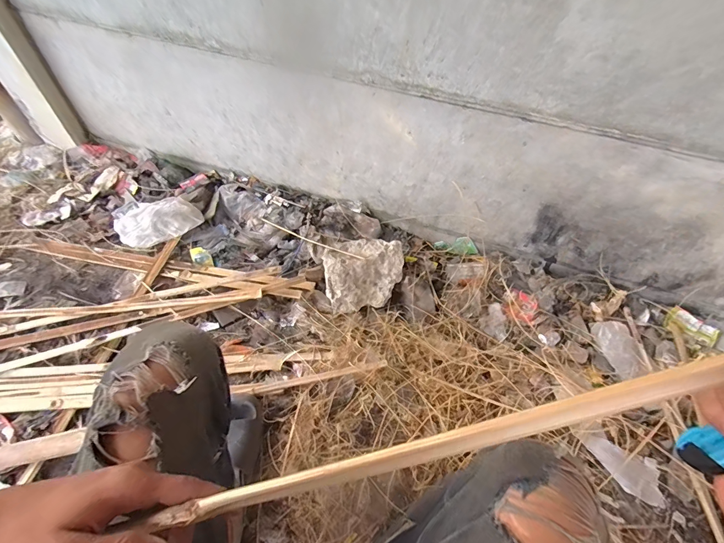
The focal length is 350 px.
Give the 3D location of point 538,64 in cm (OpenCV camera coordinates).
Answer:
(33.8, -39.8, 68.1)

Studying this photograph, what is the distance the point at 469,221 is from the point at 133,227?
3.210 ft

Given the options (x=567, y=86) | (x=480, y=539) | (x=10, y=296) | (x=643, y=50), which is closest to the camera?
(x=480, y=539)

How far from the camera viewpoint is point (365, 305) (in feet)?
3.109

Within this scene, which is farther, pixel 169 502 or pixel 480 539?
pixel 480 539

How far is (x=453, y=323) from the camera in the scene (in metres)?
0.954

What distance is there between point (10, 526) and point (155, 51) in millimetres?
1013

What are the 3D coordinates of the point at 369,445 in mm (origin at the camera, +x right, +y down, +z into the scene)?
(16, 371, 756)

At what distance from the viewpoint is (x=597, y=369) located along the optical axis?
0.906 m

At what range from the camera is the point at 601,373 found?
0.893m

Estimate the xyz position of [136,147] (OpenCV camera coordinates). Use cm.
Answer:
(-78.9, -43.3, 123.9)

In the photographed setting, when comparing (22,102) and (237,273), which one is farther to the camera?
(22,102)

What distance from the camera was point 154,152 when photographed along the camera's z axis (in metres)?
1.233

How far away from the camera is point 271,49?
848 mm

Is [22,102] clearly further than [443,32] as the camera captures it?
Yes

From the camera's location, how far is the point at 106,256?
1.007 meters

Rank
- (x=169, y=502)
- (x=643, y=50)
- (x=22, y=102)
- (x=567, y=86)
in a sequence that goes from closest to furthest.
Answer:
(x=169, y=502), (x=643, y=50), (x=567, y=86), (x=22, y=102)

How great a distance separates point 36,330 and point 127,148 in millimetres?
693

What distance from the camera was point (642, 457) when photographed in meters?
0.779

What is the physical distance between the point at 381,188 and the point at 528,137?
1.339 feet

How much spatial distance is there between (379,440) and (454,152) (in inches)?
27.36

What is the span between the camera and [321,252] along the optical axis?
1018mm

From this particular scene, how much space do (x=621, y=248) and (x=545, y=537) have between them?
864 millimetres
